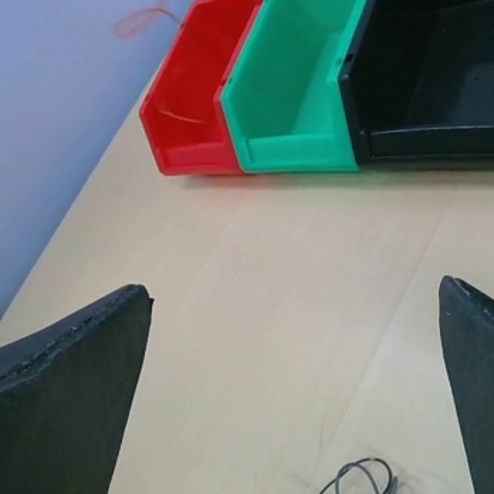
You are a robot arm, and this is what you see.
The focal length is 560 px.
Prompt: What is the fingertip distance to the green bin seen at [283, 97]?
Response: 37 centimetres

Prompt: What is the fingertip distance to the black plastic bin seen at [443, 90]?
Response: 31 centimetres

